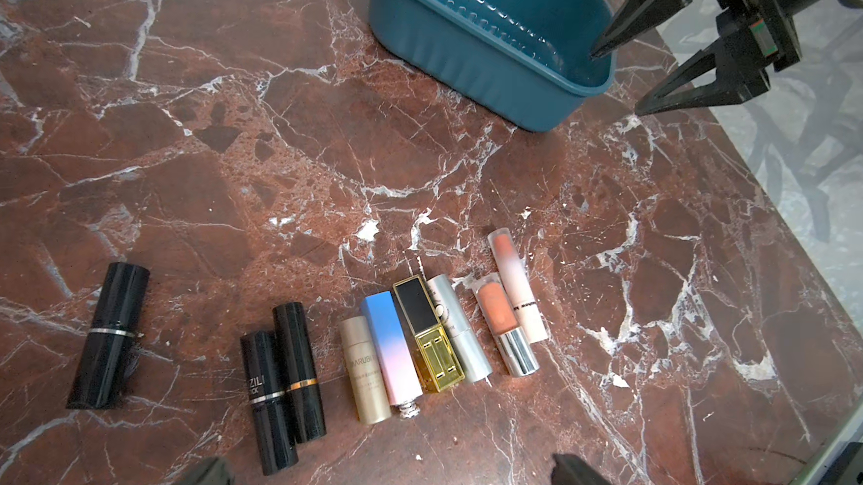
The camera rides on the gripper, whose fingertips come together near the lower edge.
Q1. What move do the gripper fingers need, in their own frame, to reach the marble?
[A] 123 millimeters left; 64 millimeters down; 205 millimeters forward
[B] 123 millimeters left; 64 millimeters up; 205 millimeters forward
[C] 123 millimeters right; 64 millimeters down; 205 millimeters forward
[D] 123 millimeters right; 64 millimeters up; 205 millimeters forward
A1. B

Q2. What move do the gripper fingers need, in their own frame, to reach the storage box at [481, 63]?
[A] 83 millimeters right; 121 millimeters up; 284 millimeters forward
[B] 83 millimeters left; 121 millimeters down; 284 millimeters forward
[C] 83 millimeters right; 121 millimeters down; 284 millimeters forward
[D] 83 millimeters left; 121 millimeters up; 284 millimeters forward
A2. A

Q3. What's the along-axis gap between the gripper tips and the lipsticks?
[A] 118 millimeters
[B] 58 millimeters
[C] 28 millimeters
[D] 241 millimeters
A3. A

